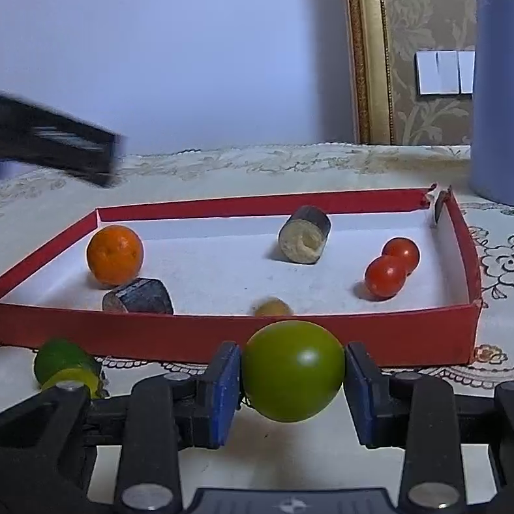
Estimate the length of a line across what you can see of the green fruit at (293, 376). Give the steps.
Real span ≈ 3.0 cm
Edge pixels: (293, 320), (293, 423)
Apparent span = 423 - 320 = 103 px
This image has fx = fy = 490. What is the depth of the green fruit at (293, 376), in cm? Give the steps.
Distance from the camera = focal length * real span / apparent span = 490 * 3.0 / 103 = 14.3 cm
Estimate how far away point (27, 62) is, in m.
1.070
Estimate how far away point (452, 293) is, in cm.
29.6
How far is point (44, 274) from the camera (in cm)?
36.4
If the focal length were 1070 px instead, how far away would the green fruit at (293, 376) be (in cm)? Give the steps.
Distance from the camera = focal length * real span / apparent span = 1070 * 3.0 / 103 = 31.2 cm
